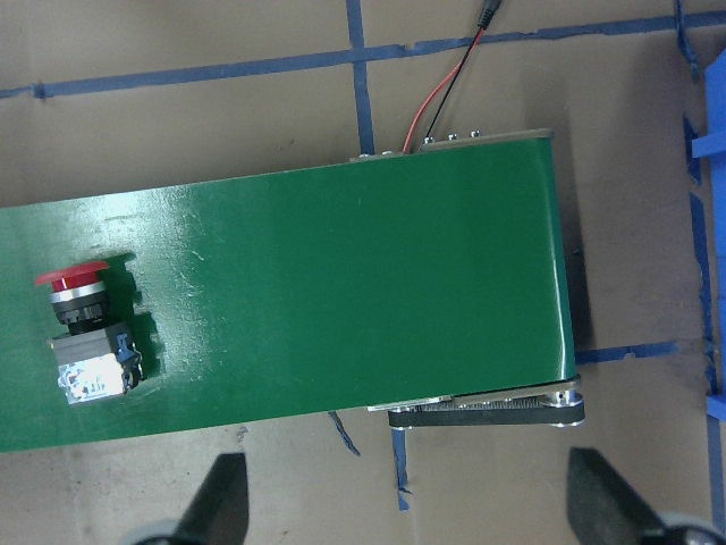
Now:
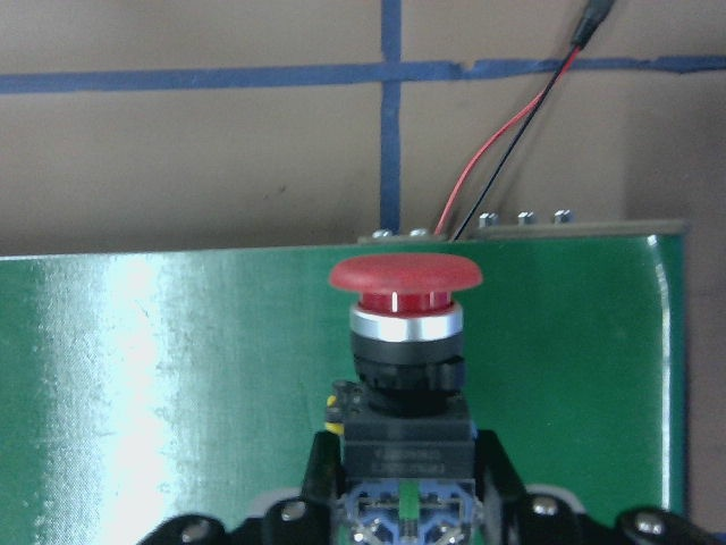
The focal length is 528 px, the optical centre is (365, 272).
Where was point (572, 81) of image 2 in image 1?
[482, 50]
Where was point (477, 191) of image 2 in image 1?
[426, 128]
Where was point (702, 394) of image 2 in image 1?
[590, 254]
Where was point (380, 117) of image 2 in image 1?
[354, 86]
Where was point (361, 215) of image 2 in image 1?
[348, 154]
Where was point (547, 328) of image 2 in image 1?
[471, 202]
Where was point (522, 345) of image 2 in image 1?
[457, 215]
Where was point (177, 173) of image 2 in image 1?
[217, 138]
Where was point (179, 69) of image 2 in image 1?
[211, 65]
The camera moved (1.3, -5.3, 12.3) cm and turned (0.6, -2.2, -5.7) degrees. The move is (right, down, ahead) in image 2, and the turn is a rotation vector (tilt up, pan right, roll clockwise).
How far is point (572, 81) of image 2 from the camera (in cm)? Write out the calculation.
Same point in image 1: (482, 50)
Lens distortion: small
With the camera's turn undone = (482, 50) rotated by (-0.6, 2.2, 5.7) degrees = (524, 68)
Shift in x = 524 - 572 = -48 px
Pixels from centre = 524 - 365 = 159 px
Depth = (focal length * move right - pixels from centre * move ahead) / shift = (528 * 1.3 - 159 * 12.3) / (-48) = (686.4 - 1955.7) / (-48) = -1269.3 / (-48) = 26.4 cm
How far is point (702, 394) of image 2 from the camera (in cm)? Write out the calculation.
Same point in image 1: (590, 254)
Lens distortion: small
With the camera's turn undone = (590, 254) rotated by (-0.6, 2.2, 5.7) degrees = (615, 283)
Shift in y = 283 - 394 = -111 px
Pixels from centre = 283 - 272 = 11 px
Depth = (focal length * move down - pixels from centre * move ahead) / shift = (528 * (-5.3) - 11 * 12.3) / (-111) = (-2798.4 - 135.3) / (-111) = -2933.7 / (-111) = 26.4 cm
